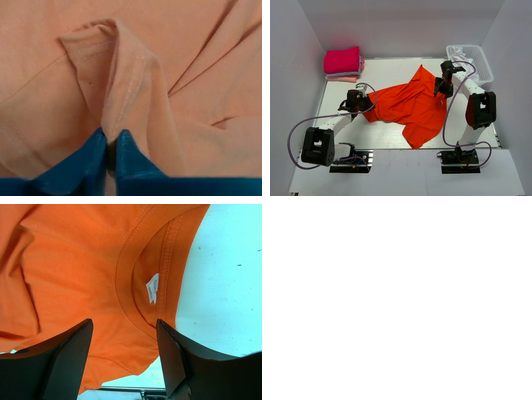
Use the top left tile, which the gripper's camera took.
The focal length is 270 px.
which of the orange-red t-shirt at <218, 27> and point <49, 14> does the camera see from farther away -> The orange-red t-shirt at <218, 27>
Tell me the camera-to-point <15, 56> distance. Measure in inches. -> 6.6 inches
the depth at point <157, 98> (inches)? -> 6.2 inches
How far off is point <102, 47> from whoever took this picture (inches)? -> 6.6 inches
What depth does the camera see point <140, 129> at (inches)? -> 6.1 inches
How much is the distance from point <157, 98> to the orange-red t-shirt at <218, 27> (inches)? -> 4.0 inches
